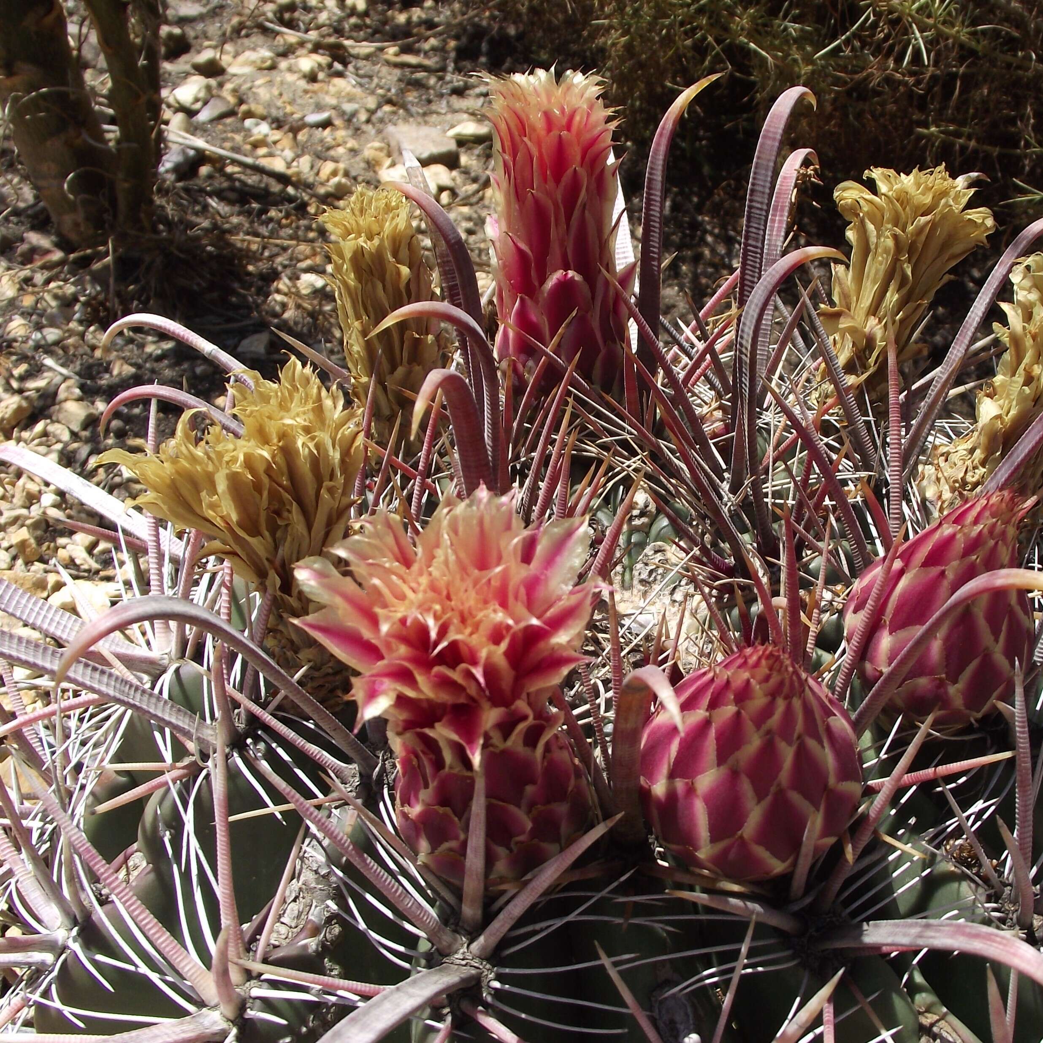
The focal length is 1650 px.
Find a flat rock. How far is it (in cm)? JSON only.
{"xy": [423, 144], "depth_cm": 66.2}
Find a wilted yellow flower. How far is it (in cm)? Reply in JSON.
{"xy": [260, 478], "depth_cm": 25.6}
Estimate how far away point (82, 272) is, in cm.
57.5
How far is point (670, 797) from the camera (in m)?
0.250
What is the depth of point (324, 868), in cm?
26.5
